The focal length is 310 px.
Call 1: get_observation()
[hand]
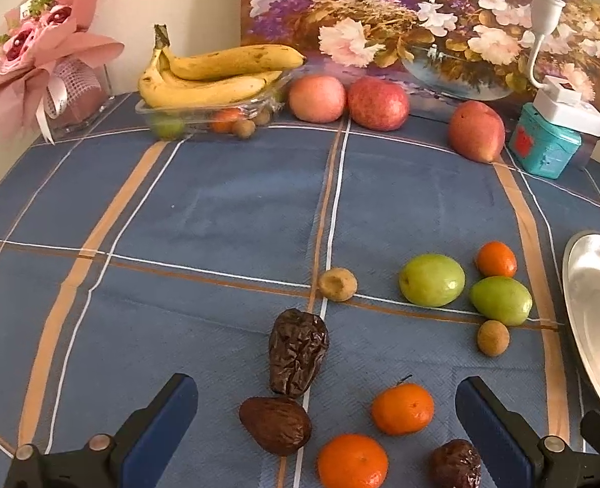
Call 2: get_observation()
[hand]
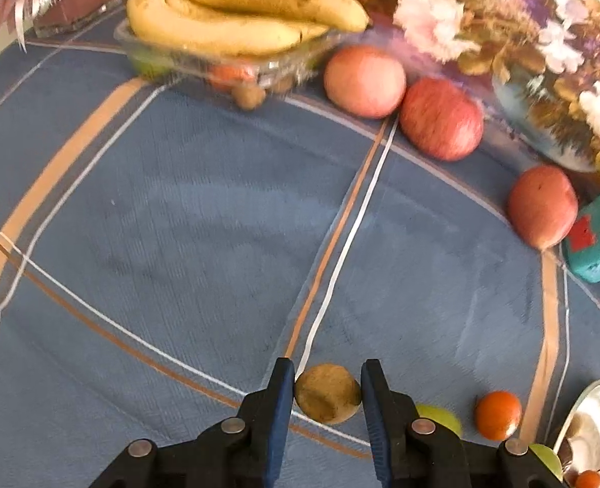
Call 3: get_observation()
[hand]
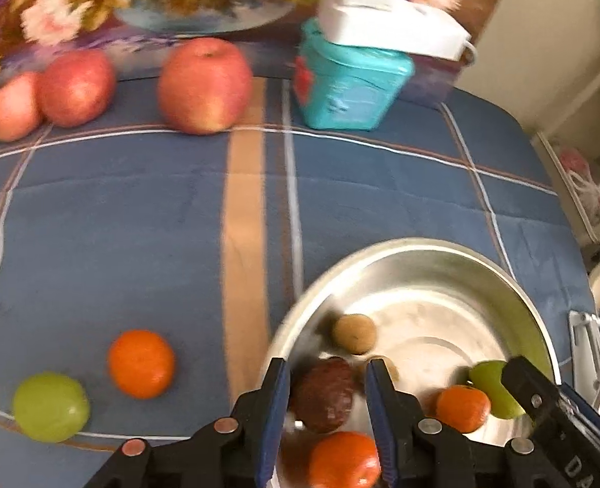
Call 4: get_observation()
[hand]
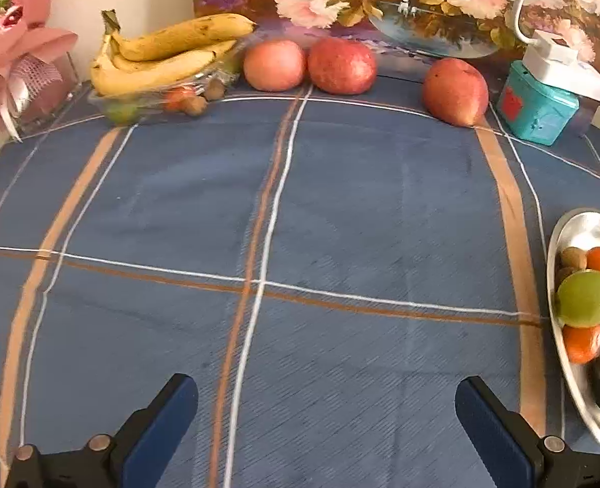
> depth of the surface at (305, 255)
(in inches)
8.5
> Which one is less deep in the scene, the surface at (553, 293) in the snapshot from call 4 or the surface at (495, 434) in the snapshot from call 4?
surface at (495, 434) in the snapshot from call 4
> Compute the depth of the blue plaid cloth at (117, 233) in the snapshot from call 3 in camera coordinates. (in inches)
7.0
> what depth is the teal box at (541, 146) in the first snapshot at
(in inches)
11.8
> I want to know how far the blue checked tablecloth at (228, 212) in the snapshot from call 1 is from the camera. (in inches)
11.0
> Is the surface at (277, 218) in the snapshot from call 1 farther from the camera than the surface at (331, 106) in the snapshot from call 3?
Yes.
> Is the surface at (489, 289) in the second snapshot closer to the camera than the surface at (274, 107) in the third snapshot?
Yes.
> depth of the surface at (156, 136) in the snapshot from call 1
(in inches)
14.7
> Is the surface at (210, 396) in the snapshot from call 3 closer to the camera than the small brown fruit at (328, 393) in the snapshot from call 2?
No.
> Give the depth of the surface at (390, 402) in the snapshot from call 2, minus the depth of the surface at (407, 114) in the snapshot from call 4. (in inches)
-8.7
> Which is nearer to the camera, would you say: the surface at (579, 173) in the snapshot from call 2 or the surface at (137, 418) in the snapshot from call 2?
surface at (137, 418) in the snapshot from call 2
